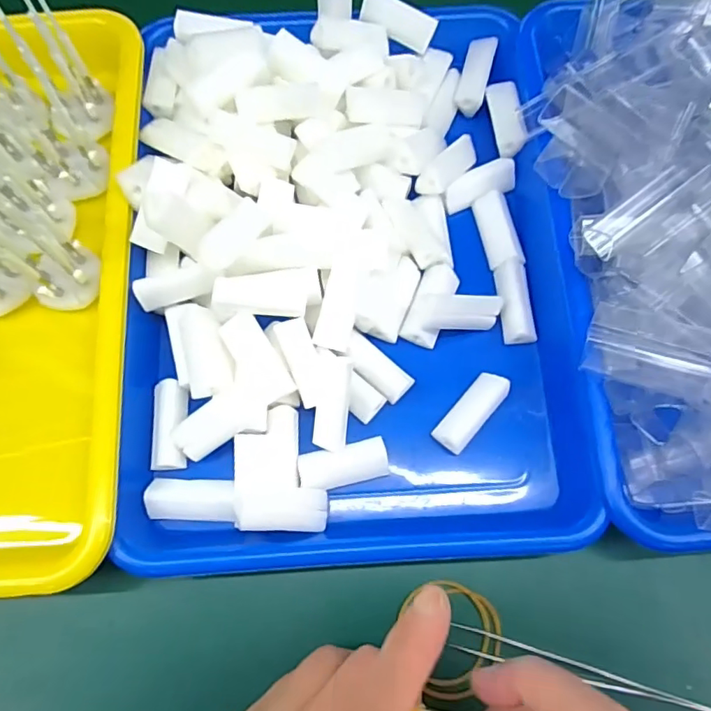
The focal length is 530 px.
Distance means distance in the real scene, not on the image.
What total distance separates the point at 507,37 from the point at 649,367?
0.227 meters

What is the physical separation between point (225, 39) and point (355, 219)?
12.1cm

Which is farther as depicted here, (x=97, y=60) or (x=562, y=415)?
(x=97, y=60)

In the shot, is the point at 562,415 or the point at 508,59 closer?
the point at 562,415

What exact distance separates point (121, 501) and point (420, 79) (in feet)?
0.958

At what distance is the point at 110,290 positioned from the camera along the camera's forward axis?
27.9cm

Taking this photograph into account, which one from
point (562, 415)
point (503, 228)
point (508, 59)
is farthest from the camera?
point (508, 59)

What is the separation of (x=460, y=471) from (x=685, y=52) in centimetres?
26.0

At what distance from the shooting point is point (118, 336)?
0.271 metres

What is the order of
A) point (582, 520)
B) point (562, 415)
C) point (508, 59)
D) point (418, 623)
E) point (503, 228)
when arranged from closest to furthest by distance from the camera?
1. point (418, 623)
2. point (582, 520)
3. point (562, 415)
4. point (503, 228)
5. point (508, 59)

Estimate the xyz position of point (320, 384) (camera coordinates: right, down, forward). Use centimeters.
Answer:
(-1.8, 1.6, 27.4)

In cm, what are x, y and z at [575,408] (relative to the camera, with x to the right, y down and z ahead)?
(11.3, 2.8, 27.1)

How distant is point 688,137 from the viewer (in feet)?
0.924

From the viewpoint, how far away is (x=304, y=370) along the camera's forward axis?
0.275 m

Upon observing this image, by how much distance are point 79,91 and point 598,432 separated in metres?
0.341

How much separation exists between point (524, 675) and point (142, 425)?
0.692ft

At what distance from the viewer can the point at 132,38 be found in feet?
1.119

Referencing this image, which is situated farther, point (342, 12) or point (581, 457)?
point (342, 12)

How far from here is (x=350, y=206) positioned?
314 mm

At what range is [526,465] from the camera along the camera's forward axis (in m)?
0.279

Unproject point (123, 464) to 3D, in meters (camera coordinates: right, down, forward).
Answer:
(-0.112, 0.053, 0.254)

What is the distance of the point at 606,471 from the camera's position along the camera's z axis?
0.251 metres

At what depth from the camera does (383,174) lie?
1.074 feet
